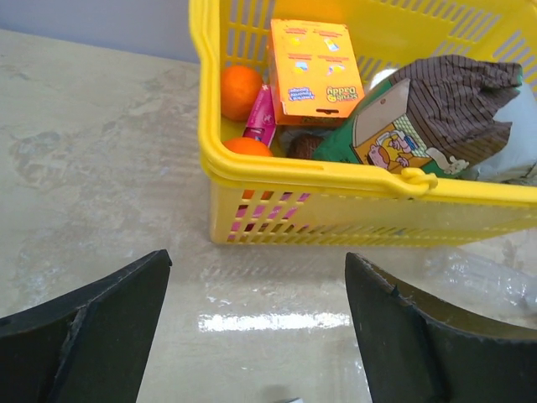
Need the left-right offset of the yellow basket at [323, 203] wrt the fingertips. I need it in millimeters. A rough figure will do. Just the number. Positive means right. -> 50
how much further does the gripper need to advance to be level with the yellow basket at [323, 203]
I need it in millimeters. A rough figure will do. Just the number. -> 102
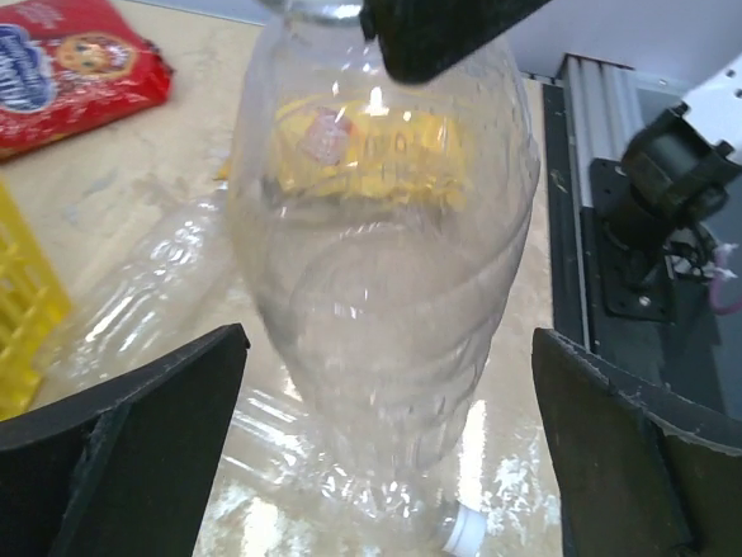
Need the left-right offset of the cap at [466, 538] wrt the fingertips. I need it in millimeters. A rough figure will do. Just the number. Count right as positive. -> 41
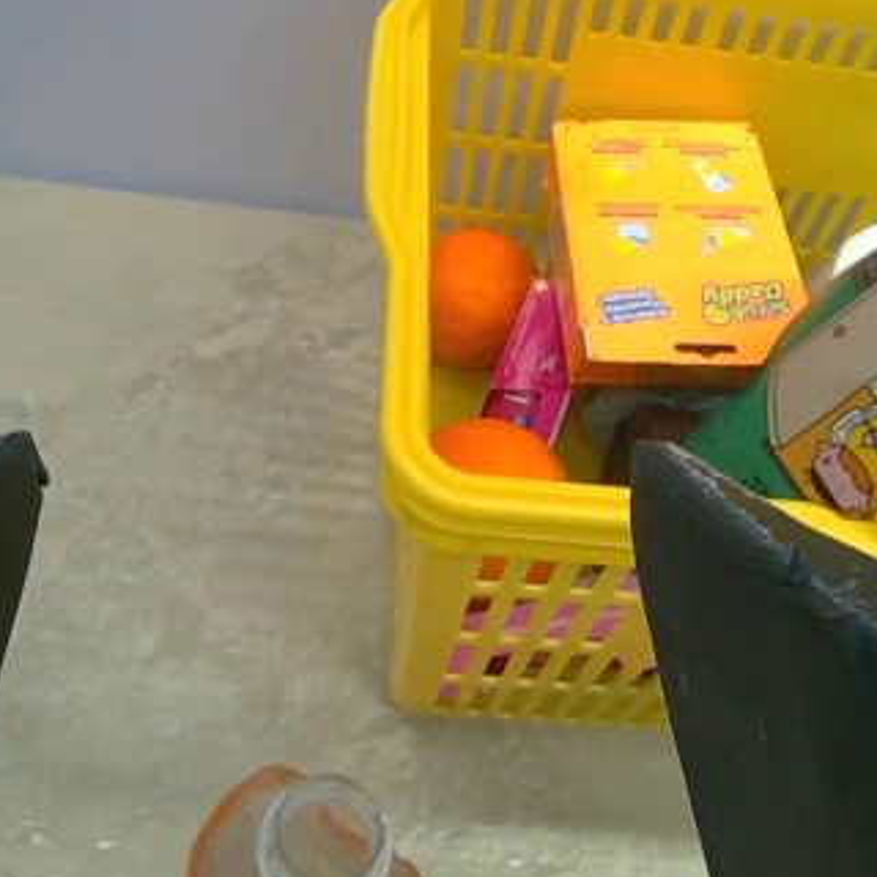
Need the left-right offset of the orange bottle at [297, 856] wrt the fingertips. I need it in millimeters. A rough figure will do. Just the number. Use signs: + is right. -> -13
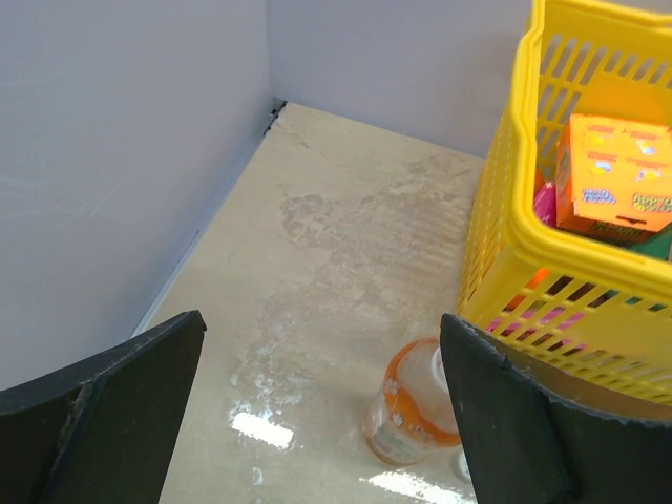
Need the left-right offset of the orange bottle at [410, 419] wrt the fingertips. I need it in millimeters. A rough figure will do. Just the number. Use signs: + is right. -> 48
